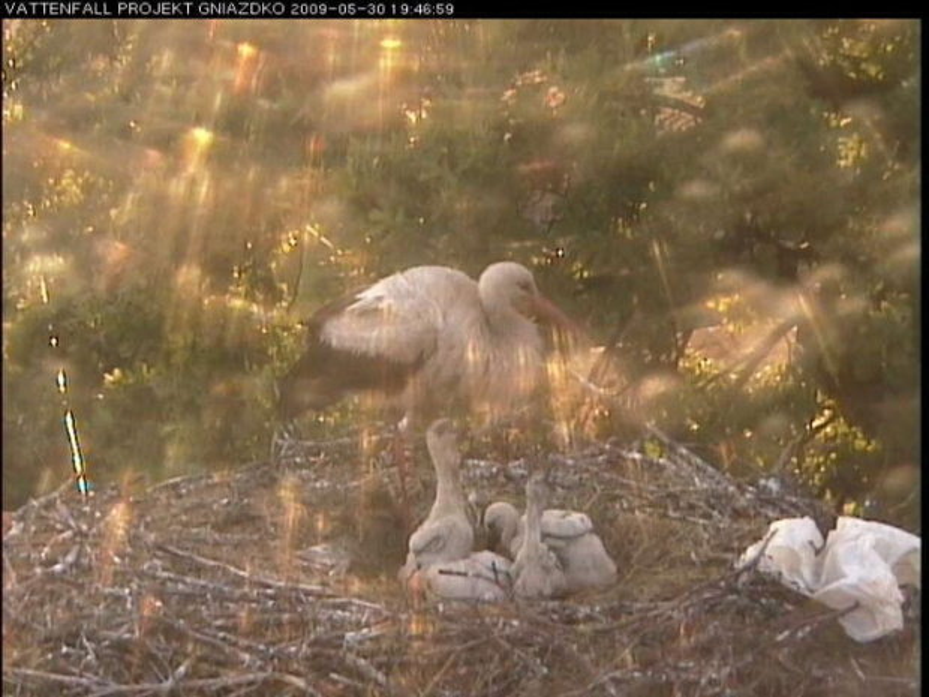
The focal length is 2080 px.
the stork chick at <444, 510> camera distance	481 centimeters
distance the white plastic bag at <845, 568> to the stork chick at <444, 510>	94 centimeters
the adult white stork at <427, 345> range from camera	479 centimeters
